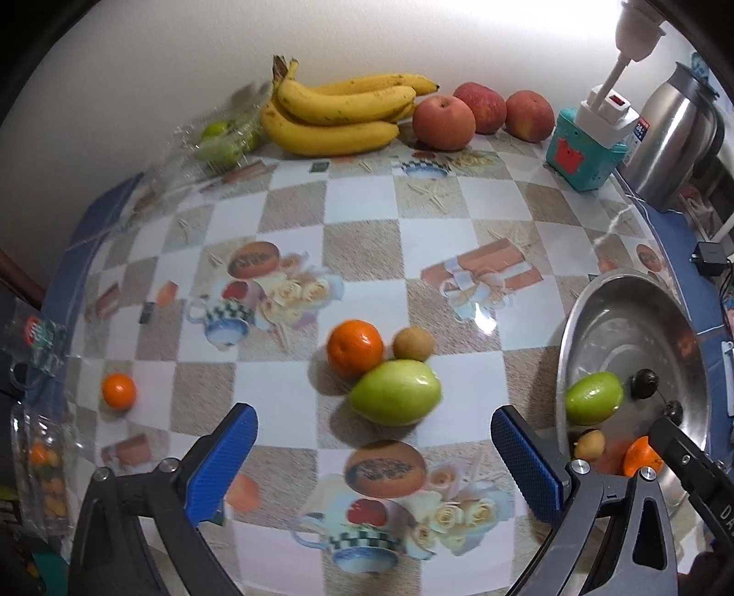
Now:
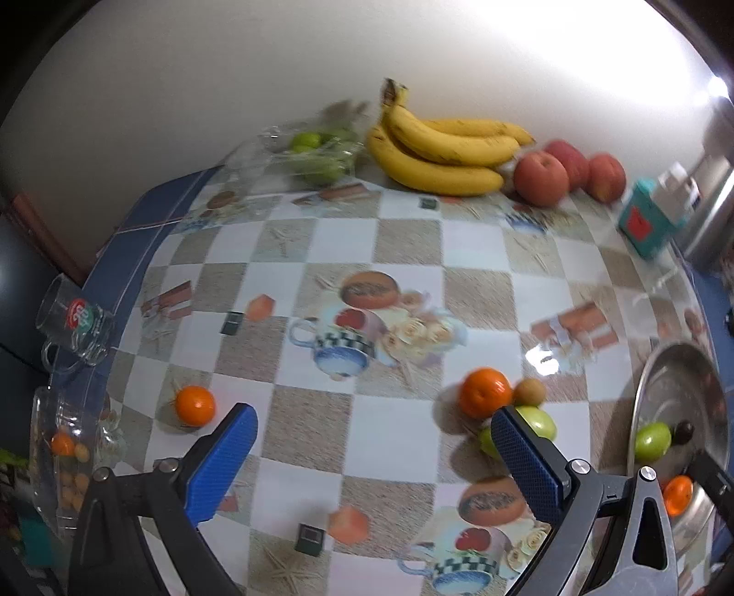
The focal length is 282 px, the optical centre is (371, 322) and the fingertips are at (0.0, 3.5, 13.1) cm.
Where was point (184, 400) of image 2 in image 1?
[108, 387]
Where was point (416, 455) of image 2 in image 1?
[295, 419]
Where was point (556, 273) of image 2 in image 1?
[457, 213]
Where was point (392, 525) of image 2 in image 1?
[279, 493]
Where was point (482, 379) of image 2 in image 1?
[343, 332]
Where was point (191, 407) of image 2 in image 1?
[113, 392]
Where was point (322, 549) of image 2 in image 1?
[225, 518]
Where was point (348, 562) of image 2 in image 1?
[248, 531]
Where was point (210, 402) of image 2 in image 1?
[130, 386]
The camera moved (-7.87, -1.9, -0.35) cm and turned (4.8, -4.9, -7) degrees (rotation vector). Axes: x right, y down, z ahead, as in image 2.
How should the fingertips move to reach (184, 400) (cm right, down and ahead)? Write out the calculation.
In image 1: (108, 387)
Lens distortion: too large to triangulate
Estimated depth ≈ 18.4 cm
Right of the camera ≈ -15.1 cm
Down from the camera ≈ 6.2 cm
Offset = (right, down, depth) - fingertips = (-15.1, 6.2, 18.4) - (0.0, 3.5, 13.1) = (-15.1, 2.7, 5.3) cm
Would the fingertips close on that exact spot? no
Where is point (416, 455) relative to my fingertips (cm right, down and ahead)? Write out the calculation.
In image 1: (295, 419)
Lens distortion: too large to triangulate
Estimated depth ≈ 18.5 cm
Right of the camera ≈ 3.2 cm
Down from the camera ≈ 9.5 cm
Offset = (right, down, depth) - fingertips = (3.2, 9.5, 18.5) - (0.0, 3.5, 13.1) = (3.2, 6.0, 5.4) cm
Would the fingertips close on that exact spot? no
